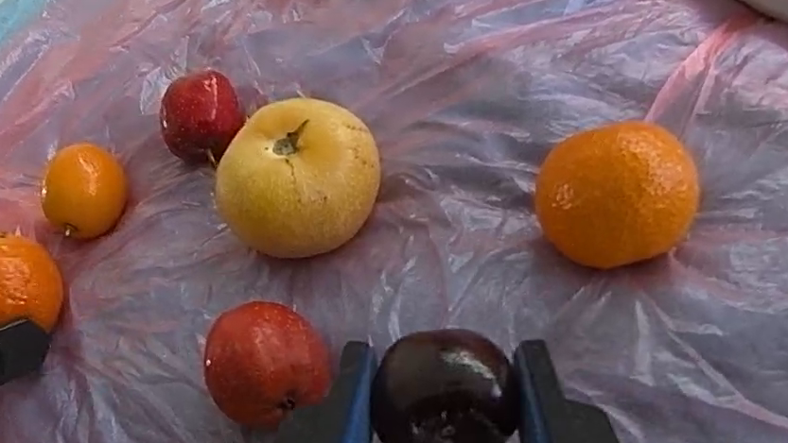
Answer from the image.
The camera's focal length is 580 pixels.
Question: Calling sorted(objects, key=lambda o: o.y) on pixel coordinates with y pointing down, which is first, the dark plum at (441,393) or the large orange at (620,189)?
Answer: The large orange.

Question: Which way should I push the large orange at (620,189) to get it farther from the dark plum at (441,393): left or right, from the camera's view?
Answer: Right.

Question: Stitching this image onto the right end of a panorama, would the large orange at (620,189) sit nearer the stitch line than the far edge?
Answer: No.

